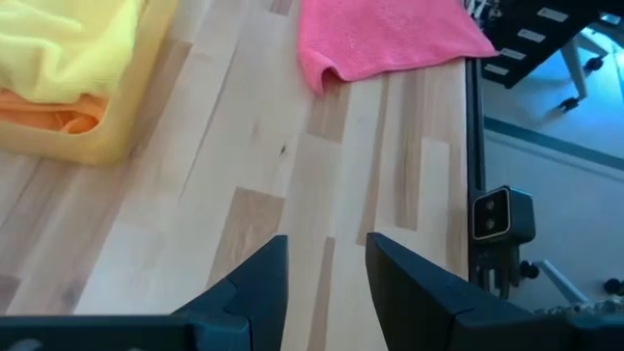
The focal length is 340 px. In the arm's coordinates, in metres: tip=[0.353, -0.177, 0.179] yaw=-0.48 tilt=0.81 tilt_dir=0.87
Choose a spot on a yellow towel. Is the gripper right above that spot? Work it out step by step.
Yellow towel: pixel (46, 48)
Spot straight below the gripper: (258, 306)
Gap right in the picture: about -0.165 m
Gap up in the picture: about 0.157 m
Picture right, in the arm's axes = (cos(yaw), sin(yaw)) = (cos(-0.48), sin(-0.48)) = (0.887, -0.462)
Picture up, in the arm's axes = (-sin(yaw), cos(yaw)) = (0.462, 0.887)
Move = gap right * picture right + gap up * picture up = -0.165 * (0.887, -0.462) + 0.157 * (0.462, 0.887) = (-0.074, 0.215) m
New position = tip + move = (0.353, -0.177) + (-0.074, 0.215) = (0.279, 0.038) m
Distance to move = sqrt((-0.074)^2 + 0.215^2) = 0.227 m
Lined up (within 0.02 m)? 0.227 >= 0.02, so no
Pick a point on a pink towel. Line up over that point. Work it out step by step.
Pink towel: pixel (367, 37)
Spot straight below the gripper: (258, 306)
Gap right in the picture: about 0.112 m
Gap up in the picture: about 0.303 m
Picture right, in the arm's axes = (cos(yaw), sin(yaw)) = (cos(-0.48), sin(-0.48)) = (0.887, -0.462)
Picture up, in the arm's axes = (-sin(yaw), cos(yaw)) = (0.462, 0.887)
Move = gap right * picture right + gap up * picture up = 0.112 * (0.887, -0.462) + 0.303 * (0.462, 0.887) = (0.239, 0.217) m
New position = tip + move = (0.353, -0.177) + (0.239, 0.217) = (0.592, 0.040) m
Distance to move = sqrt(0.239^2 + 0.217^2) = 0.323 m
Lined up before the move (within 0.02 m)? 0.323 >= 0.02, so no
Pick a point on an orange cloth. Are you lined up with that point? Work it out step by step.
Orange cloth: pixel (71, 118)
Spot straight below the gripper: (258, 306)
Gap right in the picture: about -0.149 m
Gap up in the picture: about 0.120 m
Picture right, in the arm's axes = (cos(yaw), sin(yaw)) = (cos(-0.48), sin(-0.48)) = (0.887, -0.462)
Picture up, in the arm's axes = (-sin(yaw), cos(yaw)) = (0.462, 0.887)
Move = gap right * picture right + gap up * picture up = -0.149 * (0.887, -0.462) + 0.120 * (0.462, 0.887) = (-0.077, 0.175) m
New position = tip + move = (0.353, -0.177) + (-0.077, 0.175) = (0.276, -0.002) m
Distance to move = sqrt((-0.077)^2 + 0.175^2) = 0.191 m
Lined up (within 0.02 m)? 0.191 >= 0.02, so no
